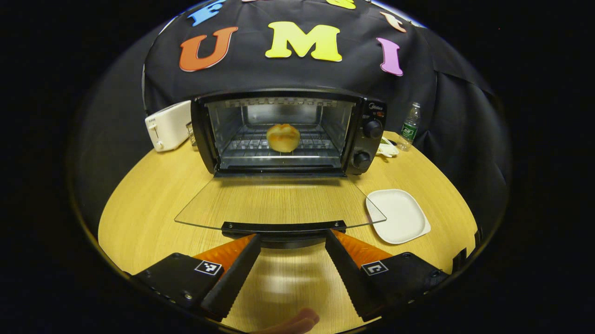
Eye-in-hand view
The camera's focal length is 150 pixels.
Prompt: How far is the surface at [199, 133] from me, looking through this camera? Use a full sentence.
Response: The camera sees the surface at [199, 133] at a depth of 20.6 centimetres.

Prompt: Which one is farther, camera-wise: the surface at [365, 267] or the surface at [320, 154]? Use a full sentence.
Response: Of the surface at [365, 267] and the surface at [320, 154], the one with the larger depth is the surface at [320, 154].

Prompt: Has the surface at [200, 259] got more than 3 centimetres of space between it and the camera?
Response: Yes

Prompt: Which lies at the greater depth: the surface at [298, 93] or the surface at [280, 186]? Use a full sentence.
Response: Of the surface at [298, 93] and the surface at [280, 186], the camera is farther from the surface at [280, 186].

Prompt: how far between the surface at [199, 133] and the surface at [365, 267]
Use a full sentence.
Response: Between the surface at [199, 133] and the surface at [365, 267], the distance is 28.4 centimetres.

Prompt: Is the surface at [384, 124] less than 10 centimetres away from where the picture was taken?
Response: No

